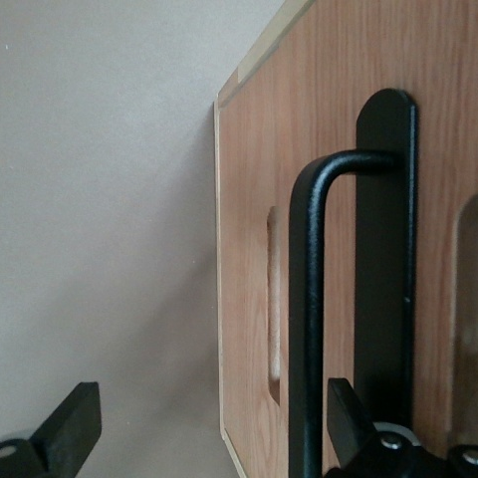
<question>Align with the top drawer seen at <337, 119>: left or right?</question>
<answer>right</answer>
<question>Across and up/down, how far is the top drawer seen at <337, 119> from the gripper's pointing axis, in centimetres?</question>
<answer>right by 5.2 cm, then up by 10.3 cm</answer>
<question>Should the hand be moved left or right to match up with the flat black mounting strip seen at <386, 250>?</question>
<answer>right</answer>
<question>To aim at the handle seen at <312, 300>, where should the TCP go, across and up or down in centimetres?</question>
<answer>right by 3.3 cm, then up by 4.4 cm</answer>
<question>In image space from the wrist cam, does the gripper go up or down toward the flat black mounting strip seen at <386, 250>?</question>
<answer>up</answer>
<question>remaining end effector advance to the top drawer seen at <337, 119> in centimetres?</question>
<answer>1.2 cm</answer>
